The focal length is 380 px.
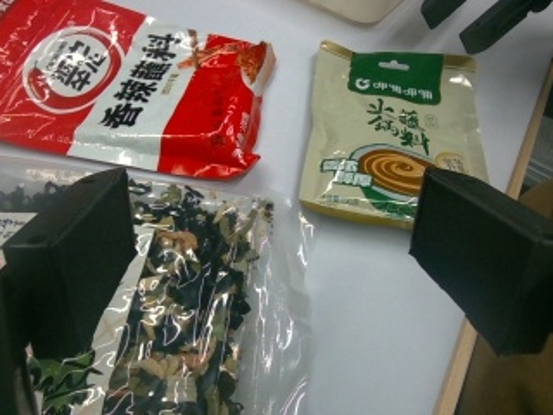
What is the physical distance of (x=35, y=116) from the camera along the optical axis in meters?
0.24

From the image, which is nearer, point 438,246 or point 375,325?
point 438,246

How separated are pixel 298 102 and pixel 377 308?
0.540 feet

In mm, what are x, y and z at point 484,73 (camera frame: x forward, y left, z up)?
(354, -190, 122)

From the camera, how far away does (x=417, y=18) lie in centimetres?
39.6

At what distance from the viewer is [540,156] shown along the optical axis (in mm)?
1273

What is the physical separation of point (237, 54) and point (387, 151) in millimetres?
137

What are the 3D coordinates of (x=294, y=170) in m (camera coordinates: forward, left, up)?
(0.253, -0.012, 0.025)

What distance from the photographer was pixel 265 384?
0.553 ft

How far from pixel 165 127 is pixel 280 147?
0.260 ft

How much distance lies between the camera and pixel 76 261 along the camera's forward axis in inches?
2.85

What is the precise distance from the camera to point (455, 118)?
31.2 centimetres

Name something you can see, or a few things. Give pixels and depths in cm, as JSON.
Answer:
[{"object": "bag", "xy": [185, 329], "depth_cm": 16.1}]

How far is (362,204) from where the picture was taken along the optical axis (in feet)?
0.76

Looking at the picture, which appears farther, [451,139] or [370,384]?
[451,139]

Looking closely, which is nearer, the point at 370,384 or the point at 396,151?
the point at 370,384

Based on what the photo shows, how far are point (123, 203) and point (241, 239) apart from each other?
109mm

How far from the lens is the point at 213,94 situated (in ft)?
0.85
